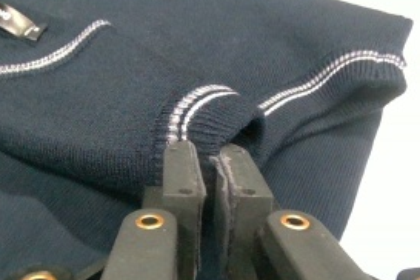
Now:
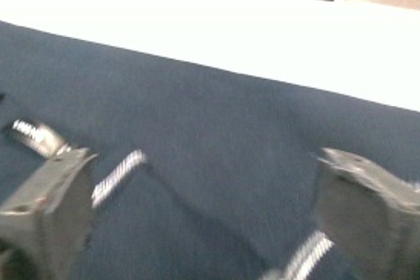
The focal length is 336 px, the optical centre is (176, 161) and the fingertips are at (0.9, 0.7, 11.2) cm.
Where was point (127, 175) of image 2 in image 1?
[93, 33]
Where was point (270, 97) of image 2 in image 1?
out of view
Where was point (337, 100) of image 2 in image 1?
out of view
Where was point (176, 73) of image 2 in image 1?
out of view
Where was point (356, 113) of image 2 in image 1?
[313, 6]
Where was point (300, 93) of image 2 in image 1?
out of view
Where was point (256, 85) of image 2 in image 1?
out of view
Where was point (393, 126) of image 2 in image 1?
[344, 16]
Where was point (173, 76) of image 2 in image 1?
out of view
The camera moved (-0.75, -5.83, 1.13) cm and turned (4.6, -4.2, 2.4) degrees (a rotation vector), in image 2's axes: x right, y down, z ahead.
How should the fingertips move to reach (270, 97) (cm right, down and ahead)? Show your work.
Match in image 1: out of view, so can't triangulate
Depth: about 23.7 cm
Right of the camera = (x - centre x) * depth / focal length = (270 - 176) * 23.7 / 336 = 6.6 cm
Down from the camera = (y - centre y) * depth / focal length = (97 - 161) * 23.7 / 336 = -4.5 cm
From the fingertips = (right, down, depth) - fingertips = (6.6, -4.5, 23.7) - (0.9, 0.7, 11.2) = (5.7, -5.2, 12.5) cm
Between the fingers? no
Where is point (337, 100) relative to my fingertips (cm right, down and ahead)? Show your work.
Match in image 1: out of view, so can't triangulate
Depth: about 22.4 cm
Right of the camera = (x - centre x) * depth / focal length = (337 - 176) * 22.4 / 336 = 10.7 cm
Down from the camera = (y - centre y) * depth / focal length = (100 - 161) * 22.4 / 336 = -4.1 cm
From the fingertips = (right, down, depth) - fingertips = (10.7, -4.1, 22.4) - (0.9, 0.7, 11.2) = (9.8, -4.8, 11.2) cm
Between the fingers? no
